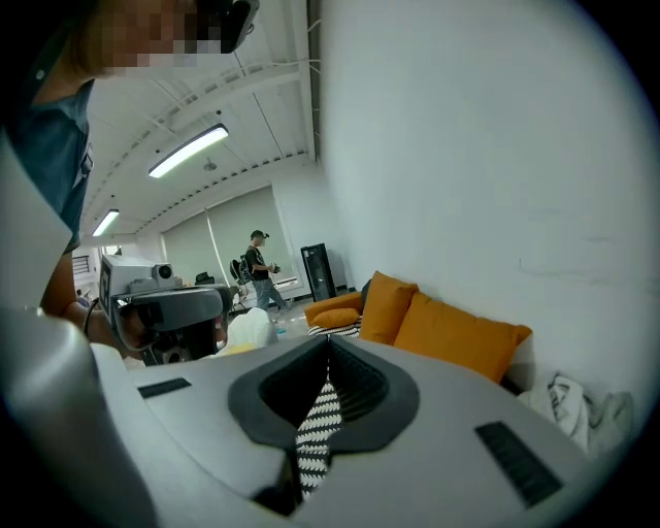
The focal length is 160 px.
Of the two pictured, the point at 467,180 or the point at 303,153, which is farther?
the point at 303,153

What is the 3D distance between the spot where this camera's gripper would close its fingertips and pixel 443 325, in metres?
0.393

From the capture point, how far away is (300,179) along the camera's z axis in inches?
108.68

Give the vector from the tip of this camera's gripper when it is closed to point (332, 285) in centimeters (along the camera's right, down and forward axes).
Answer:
(1.4, 34.3, 238.2)

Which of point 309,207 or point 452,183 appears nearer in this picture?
point 452,183

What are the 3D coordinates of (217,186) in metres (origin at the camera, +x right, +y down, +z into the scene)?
(-2.382, -1.546, 2.604)

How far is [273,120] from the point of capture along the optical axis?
5.111ft

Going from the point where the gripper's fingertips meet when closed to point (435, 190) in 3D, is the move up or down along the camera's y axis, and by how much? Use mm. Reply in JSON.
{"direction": "up", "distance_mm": 261}

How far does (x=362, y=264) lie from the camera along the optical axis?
1.618 metres

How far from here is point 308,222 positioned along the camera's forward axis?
9.484ft

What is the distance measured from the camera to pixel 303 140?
2221 millimetres

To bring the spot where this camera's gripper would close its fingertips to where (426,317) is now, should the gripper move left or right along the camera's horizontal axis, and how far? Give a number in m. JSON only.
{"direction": "right", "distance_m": 0.284}

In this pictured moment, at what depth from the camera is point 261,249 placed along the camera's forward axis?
3048 mm

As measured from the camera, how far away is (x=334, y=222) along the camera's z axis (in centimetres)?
288.2

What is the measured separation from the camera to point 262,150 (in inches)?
83.76

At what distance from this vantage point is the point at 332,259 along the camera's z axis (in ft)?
9.864

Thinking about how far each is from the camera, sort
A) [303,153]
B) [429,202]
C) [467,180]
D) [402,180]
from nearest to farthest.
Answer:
[467,180]
[429,202]
[402,180]
[303,153]

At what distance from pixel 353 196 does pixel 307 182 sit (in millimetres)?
1856

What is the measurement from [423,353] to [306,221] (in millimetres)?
2824

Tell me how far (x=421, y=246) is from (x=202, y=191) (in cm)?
397.1

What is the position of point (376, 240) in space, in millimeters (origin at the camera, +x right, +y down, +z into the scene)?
(306, -137, 1036)

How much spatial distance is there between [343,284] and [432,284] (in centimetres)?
265.3

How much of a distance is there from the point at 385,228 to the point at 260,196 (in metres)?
2.918

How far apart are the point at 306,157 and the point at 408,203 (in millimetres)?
2857

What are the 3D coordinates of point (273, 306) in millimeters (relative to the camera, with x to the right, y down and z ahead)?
(-1216, 962, 3055)

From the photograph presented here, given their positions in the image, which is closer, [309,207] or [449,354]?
[449,354]

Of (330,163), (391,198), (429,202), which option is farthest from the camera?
(330,163)
